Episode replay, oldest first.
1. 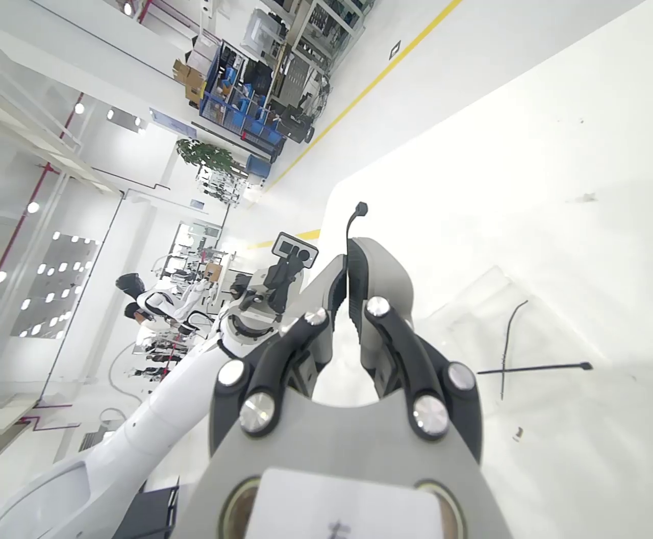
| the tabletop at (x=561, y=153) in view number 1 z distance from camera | 0.22 m. |
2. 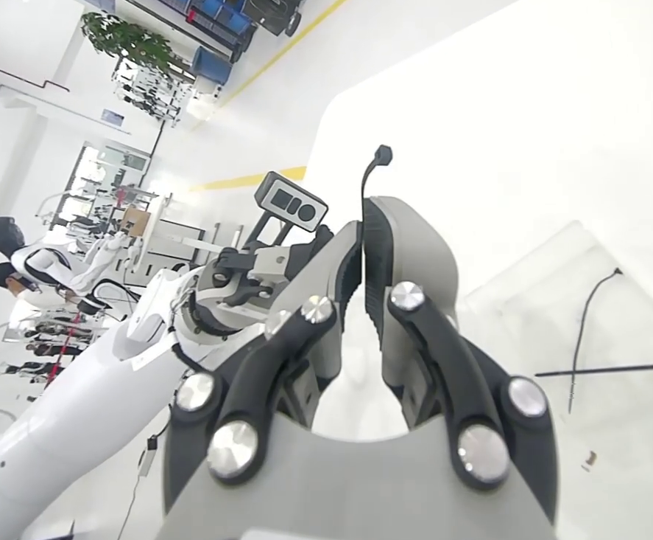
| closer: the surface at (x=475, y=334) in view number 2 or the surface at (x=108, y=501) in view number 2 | The surface at (x=475, y=334) in view number 2. |
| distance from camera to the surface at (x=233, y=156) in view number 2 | 3.58 m. |
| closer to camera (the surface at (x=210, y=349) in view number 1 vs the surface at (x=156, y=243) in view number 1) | The surface at (x=210, y=349) in view number 1. |
